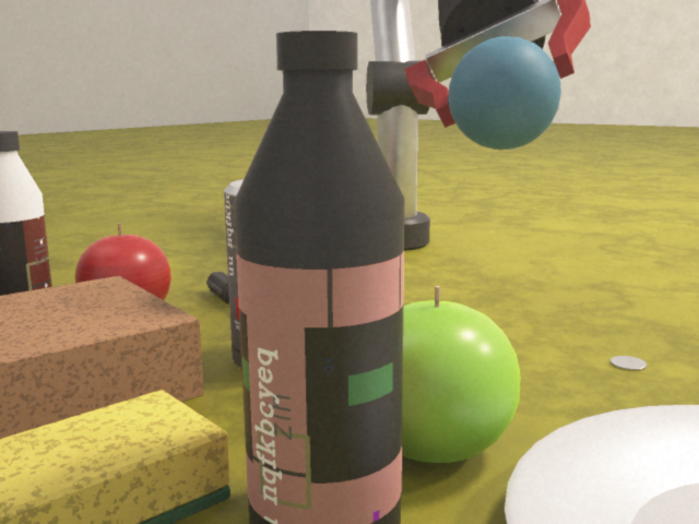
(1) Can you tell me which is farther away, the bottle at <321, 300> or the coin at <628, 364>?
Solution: the coin
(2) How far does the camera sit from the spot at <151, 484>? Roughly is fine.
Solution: 29 centimeters
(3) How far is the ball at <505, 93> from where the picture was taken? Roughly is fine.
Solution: 40 centimeters
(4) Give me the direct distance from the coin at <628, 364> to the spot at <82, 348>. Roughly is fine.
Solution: 34 centimeters
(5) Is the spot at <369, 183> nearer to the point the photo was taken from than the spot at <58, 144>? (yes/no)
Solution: yes
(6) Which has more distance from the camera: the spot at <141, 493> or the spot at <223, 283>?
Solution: the spot at <223, 283>
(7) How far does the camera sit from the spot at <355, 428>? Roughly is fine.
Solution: 27 centimeters
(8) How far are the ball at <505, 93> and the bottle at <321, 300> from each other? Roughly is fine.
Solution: 21 centimeters
